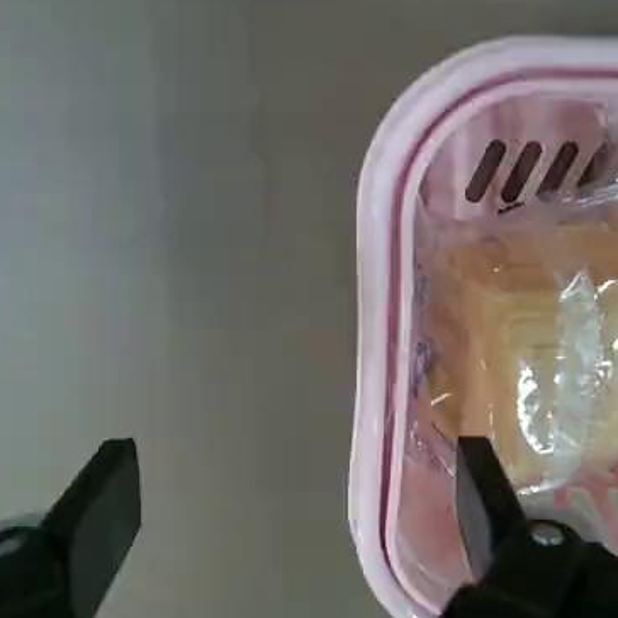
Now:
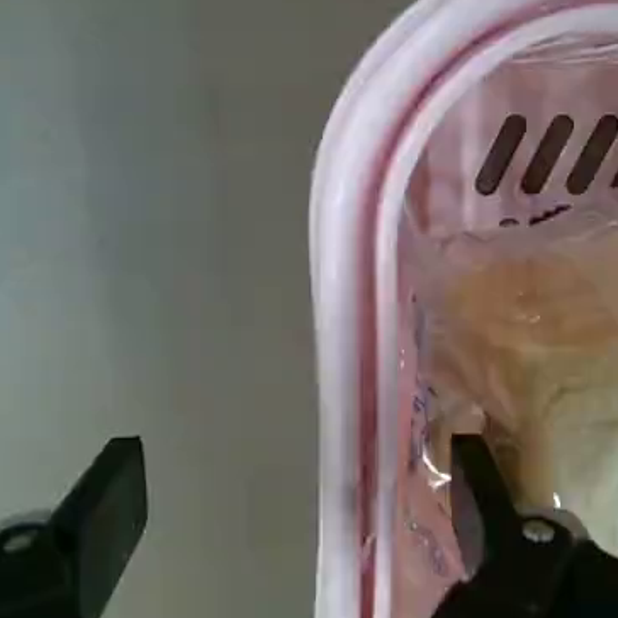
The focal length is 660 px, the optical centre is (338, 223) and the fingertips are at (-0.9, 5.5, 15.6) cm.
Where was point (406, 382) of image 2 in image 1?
[414, 332]
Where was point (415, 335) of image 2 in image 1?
[419, 293]
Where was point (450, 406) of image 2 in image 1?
[443, 346]
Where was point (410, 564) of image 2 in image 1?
[413, 457]
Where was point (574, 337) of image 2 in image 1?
[526, 288]
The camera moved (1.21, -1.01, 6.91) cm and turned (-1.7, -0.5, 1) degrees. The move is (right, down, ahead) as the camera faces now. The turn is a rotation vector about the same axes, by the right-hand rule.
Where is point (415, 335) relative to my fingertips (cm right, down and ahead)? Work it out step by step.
Same point in image 1: (419, 293)
Lens distortion: small
With the camera's turn undone = (419, 293) rotated by (1.7, 0.5, -1) degrees = (426, 272)
Disparity in y = 272 - 335 = -63 px
Pixels from centre = 272 - 223 = 49 px
Depth = (focal length * move down - pixels from centre * move ahead) / disparity = (660 * (-1.01) - 49 * 6.91) / (-63) = (-666.6 - 338.59) / (-63) = -1005.19 / (-63) = 16.0 cm
Right of the camera = (x - centre x) * depth / focal length = (415 - 338) * 16.0 / 660 = 1.9 cm
Down from the camera = (y - centre y) * depth / focal length = (335 - 223) * 16.0 / 660 = 2.7 cm
From the fingertips = (right, down, depth) - fingertips = (1.9, 2.7, 16.0) - (-0.9, 5.5, 15.6) = (2.8, -2.8, 0.4) cm
Between the fingers? no
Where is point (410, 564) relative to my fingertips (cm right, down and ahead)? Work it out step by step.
Same point in image 1: (413, 457)
Lens distortion: small
With the camera's turn undone = (413, 457) rotated by (1.7, 0.5, -1) degrees = (422, 434)
Disparity in y = 434 - 564 = -130 px
Pixels from centre = 434 - 223 = 211 px
Depth = (focal length * move down - pixels from centre * move ahead) / disparity = (660 * (-1.01) - 211 * 6.91) / (-130) = (-666.6 - 1458.01) / (-130) = -2124.61 / (-130) = 16.3 cm
Right of the camera = (x - centre x) * depth / focal length = (410 - 338) * 16.3 / 660 = 1.8 cm
Down from the camera = (y - centre y) * depth / focal length = (564 - 223) * 16.3 / 660 = 8.4 cm
From the fingertips = (right, down, depth) - fingertips = (1.8, 8.4, 16.3) - (-0.9, 5.5, 15.6) = (2.7, 2.9, 0.7) cm
Between the fingers? no
